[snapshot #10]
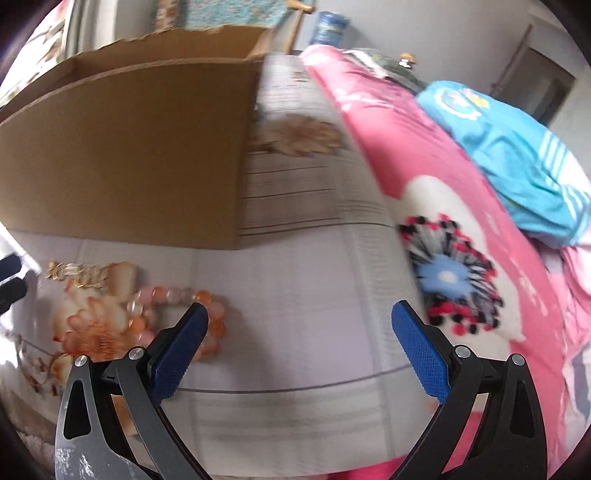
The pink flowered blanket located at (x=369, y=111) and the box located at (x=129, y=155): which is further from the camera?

The pink flowered blanket, I'd say.

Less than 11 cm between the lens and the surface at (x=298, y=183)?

no

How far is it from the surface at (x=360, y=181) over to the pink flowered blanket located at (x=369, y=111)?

The distance is about 19.5 cm.

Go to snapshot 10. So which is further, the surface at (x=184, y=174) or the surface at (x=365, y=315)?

The farther one is the surface at (x=365, y=315).

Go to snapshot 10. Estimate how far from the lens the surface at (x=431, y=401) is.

Maybe 8.8 cm.

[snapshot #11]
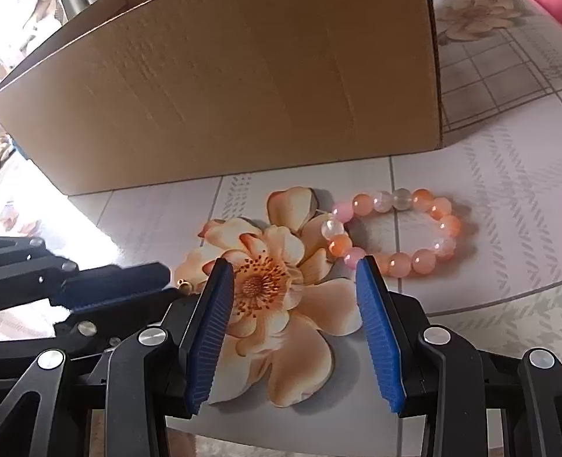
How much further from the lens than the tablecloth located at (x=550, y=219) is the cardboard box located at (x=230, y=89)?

4.3 cm behind.

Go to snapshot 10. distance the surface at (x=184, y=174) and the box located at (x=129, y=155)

That's roughly 2.8 cm.

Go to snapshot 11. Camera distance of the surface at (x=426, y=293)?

I'd estimate 12.8 cm.

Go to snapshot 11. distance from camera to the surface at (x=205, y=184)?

It's about 21.3 cm away.

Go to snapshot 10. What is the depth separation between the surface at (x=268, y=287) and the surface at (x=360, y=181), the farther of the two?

Looks like 5.1 cm.

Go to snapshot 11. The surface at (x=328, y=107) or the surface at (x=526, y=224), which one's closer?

The surface at (x=526, y=224), I think.

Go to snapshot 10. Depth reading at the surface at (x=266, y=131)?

21.5 cm from the camera.

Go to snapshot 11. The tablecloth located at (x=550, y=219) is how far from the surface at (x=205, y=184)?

I'd say 18.3 cm.

